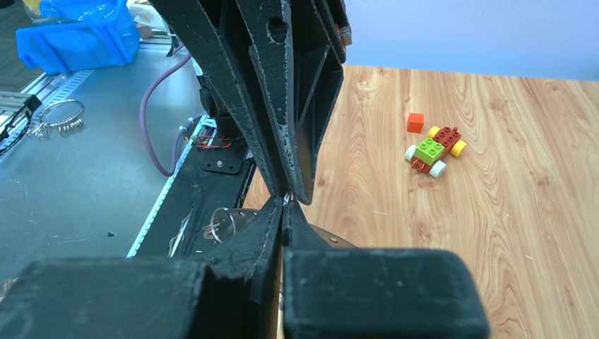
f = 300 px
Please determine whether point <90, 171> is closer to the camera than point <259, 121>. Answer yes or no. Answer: No.
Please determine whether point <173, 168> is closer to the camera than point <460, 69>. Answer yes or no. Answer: Yes.
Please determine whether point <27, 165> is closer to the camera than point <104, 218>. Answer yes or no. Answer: No.
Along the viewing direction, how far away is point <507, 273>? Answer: Roughly 39.2 centimetres.
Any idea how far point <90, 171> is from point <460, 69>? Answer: That's roughly 81.1 centimetres.
